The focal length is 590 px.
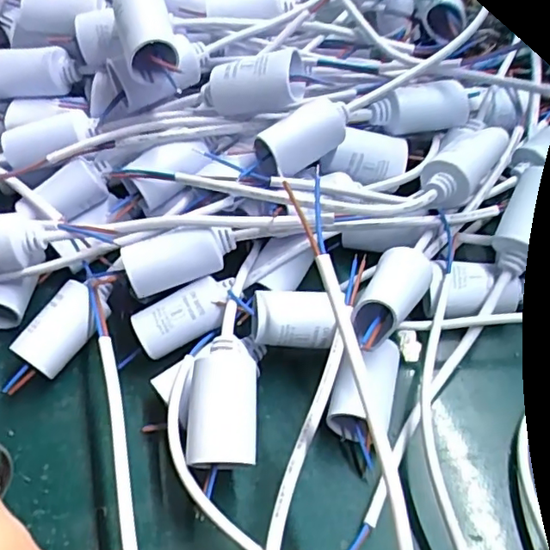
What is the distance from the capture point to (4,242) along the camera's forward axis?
0.264 m

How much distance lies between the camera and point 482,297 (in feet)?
0.920

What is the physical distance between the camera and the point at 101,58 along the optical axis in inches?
12.62

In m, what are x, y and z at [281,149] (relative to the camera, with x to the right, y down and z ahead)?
(0.003, -0.059, 0.275)

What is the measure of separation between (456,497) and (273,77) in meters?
0.202

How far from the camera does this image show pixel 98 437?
264 mm

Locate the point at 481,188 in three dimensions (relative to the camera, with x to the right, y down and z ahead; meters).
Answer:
(0.103, -0.044, 0.295)

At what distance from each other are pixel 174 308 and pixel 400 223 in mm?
115

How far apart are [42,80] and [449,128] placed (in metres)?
0.230

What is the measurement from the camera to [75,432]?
26.8cm

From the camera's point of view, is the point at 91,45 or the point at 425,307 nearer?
the point at 425,307

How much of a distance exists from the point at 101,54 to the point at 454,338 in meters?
0.236

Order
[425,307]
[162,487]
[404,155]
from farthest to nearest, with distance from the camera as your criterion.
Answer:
[404,155]
[425,307]
[162,487]

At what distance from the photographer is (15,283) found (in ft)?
0.948

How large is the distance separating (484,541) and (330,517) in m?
0.062

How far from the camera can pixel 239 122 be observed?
0.965 ft

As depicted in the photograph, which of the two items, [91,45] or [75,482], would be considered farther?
[91,45]

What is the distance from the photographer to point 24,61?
1.087 ft

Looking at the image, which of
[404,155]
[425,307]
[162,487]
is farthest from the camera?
[404,155]

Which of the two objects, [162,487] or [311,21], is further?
[311,21]

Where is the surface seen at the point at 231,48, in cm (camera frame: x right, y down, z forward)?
(-2.4, -12.4, 32.2)

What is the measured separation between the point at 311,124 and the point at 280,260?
6.6 cm

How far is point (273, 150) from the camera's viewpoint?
0.900 feet
